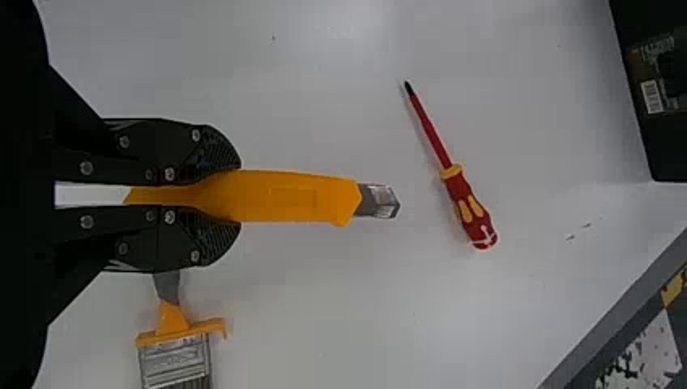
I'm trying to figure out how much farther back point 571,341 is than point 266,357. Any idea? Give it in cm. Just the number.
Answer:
16.8
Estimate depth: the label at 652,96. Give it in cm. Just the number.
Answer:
50.5
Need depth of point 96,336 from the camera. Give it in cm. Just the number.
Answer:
26.3
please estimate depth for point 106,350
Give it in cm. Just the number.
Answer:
26.5
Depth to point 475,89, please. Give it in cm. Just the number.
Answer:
40.9
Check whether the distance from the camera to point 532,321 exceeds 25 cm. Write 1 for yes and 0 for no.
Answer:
1
